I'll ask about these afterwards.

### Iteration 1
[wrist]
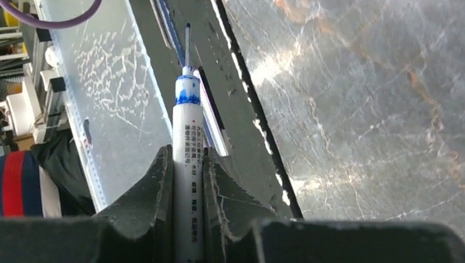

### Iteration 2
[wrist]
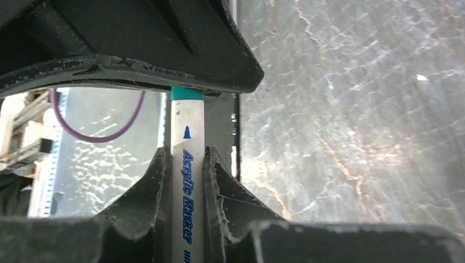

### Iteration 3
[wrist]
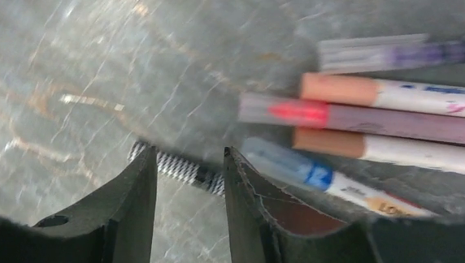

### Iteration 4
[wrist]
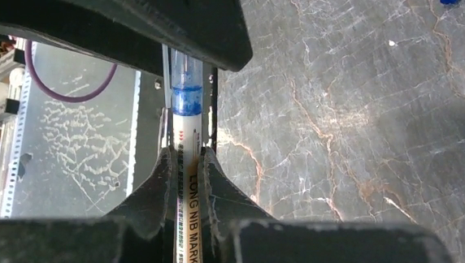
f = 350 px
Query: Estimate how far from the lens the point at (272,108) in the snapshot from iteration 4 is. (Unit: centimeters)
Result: 31.1cm
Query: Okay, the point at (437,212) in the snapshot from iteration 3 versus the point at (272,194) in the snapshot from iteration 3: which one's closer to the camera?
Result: The point at (272,194) in the snapshot from iteration 3
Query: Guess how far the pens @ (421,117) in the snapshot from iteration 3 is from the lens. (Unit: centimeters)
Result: 16.0cm
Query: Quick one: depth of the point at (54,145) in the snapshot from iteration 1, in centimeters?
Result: 85.9cm
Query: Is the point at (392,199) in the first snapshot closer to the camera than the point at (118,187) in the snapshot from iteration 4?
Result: Yes
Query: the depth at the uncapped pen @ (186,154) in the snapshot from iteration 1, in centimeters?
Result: 11.8cm
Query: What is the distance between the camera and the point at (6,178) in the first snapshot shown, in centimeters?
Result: 87.4cm
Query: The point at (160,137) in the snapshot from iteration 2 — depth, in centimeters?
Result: 43.2cm
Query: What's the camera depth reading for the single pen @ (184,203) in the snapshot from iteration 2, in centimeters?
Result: 12.1cm
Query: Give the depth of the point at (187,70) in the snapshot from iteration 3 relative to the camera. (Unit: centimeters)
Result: 16.5cm
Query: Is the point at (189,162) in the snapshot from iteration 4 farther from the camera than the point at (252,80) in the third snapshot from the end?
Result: No
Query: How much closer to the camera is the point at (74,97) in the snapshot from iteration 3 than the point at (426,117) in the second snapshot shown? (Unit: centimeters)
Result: 7.0cm
